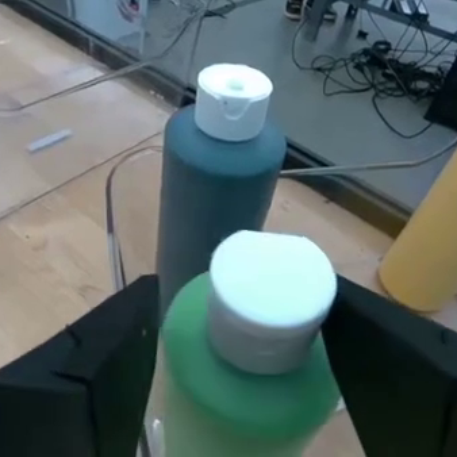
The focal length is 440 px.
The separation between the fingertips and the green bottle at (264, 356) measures 22 mm.
